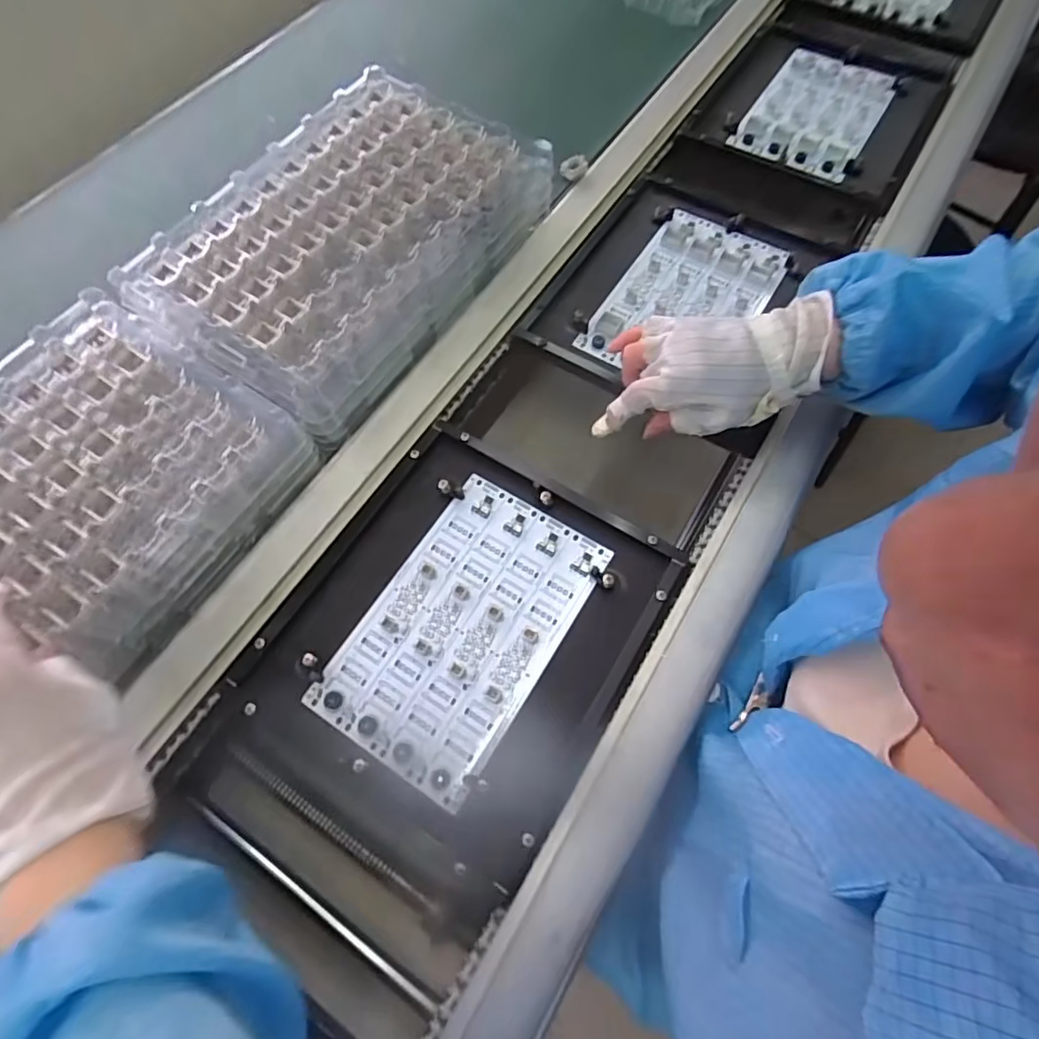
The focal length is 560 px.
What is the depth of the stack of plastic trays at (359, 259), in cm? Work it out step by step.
Opposite edges: (460, 107), (220, 367)
Physical span ≈ 32.3 cm
Apparent span = √((460 - 220)² + (367 - 107)²) = 354 px
Depth = focal length × physical span / apparent span = 560 × 32.3 / 354 = 51.1 cm
